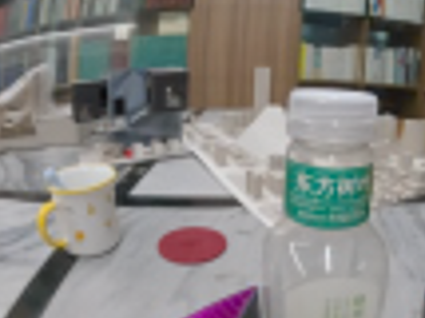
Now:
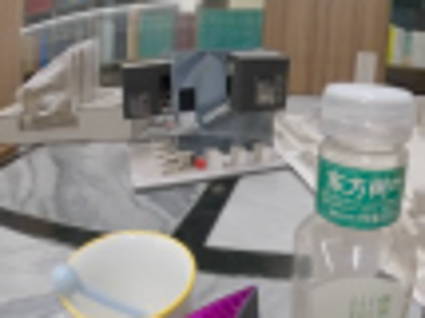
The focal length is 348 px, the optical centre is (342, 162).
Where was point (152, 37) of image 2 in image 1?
[91, 62]
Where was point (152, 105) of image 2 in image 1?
[94, 112]
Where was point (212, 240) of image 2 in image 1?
[133, 193]
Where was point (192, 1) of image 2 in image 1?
[126, 27]
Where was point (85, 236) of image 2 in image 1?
[50, 197]
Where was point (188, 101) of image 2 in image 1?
[120, 107]
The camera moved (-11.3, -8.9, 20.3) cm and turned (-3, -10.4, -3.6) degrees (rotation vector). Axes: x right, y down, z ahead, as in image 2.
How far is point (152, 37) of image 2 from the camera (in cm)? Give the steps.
Match in image 1: (91, 62)
Lens distortion: too large to triangulate
Depth ≈ 196.1 cm
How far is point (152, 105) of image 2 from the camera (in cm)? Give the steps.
Match in image 1: (94, 112)
Lens distortion: too large to triangulate
Depth ≈ 56.7 cm
